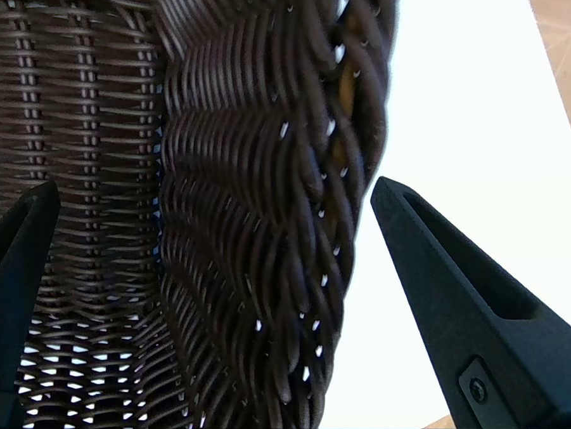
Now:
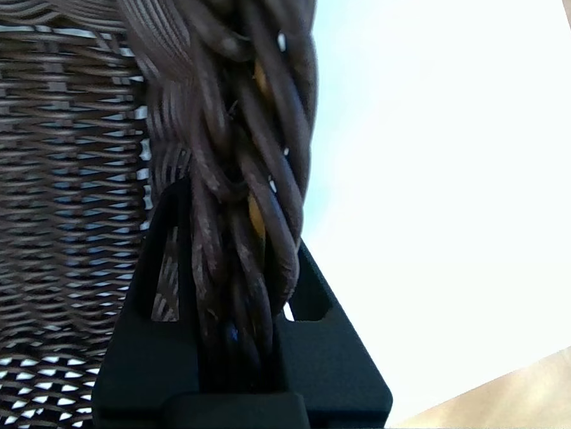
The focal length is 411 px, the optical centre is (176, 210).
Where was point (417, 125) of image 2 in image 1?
[406, 130]
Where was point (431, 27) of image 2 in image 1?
[418, 34]
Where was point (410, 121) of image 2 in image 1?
[400, 126]
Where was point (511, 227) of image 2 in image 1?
[498, 239]
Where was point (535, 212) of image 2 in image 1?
[521, 223]
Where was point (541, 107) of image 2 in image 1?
[521, 118]
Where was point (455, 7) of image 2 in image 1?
[440, 17]
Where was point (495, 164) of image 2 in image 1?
[481, 173]
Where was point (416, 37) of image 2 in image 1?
[404, 42]
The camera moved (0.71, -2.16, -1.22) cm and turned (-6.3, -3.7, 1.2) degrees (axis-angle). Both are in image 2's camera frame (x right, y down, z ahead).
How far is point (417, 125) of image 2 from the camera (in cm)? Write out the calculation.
In image 1: (406, 130)
Lens distortion: small
Without the rotation = (406, 130) rotated by (6.3, 3.7, -1.2) degrees = (447, 72)
Parallax in y = 72 - 125 = -53 px
Pixels from centre = 72 - 210 = -138 px
Depth = (focal length * move down - pixels from centre * move ahead) / parallax = (411 * (-2.16) - (-138) * (-1.22)) / (-53) = (-887.76 - 168.36) / (-53) = -1056.12 / (-53) = 19.9 cm
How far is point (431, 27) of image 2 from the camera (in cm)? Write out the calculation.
In image 1: (418, 34)
Lens distortion: small
Without the rotation = (418, 34) rotated by (6.3, 3.7, -1.2) degrees = (466, -38)
Parallax in y = -38 - 27 = -65 px
Pixels from centre = -38 - 210 = -248 px
Depth = (focal length * move down - pixels from centre * move ahead) / parallax = (411 * (-2.16) - (-248) * (-1.22)) / (-65) = (-887.76 - 302.56) / (-65) = -1190.32 / (-65) = 18.3 cm
